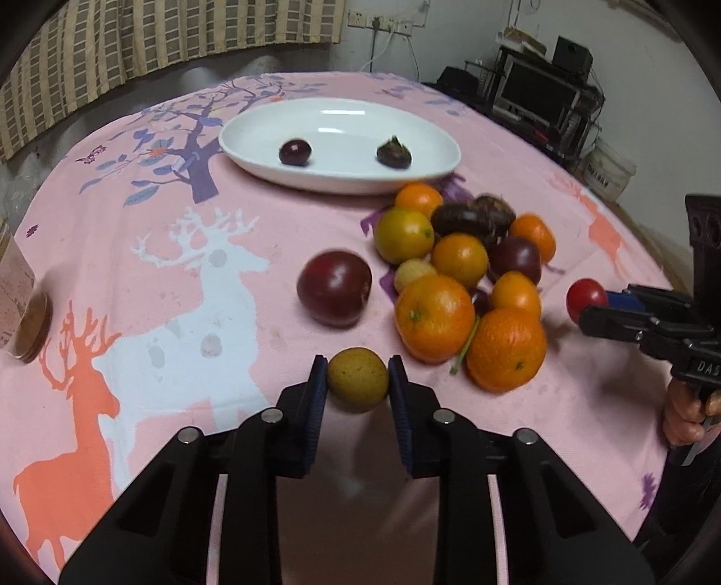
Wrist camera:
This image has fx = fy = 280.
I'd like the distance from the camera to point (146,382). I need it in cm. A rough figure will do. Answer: around 11 cm
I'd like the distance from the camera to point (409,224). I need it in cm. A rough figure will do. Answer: around 16 cm
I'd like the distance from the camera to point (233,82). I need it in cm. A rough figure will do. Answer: around 45 cm
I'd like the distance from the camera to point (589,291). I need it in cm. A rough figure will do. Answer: around 12 cm
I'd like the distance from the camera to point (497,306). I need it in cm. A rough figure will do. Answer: around 15 cm
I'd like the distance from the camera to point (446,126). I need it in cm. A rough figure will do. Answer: around 38 cm
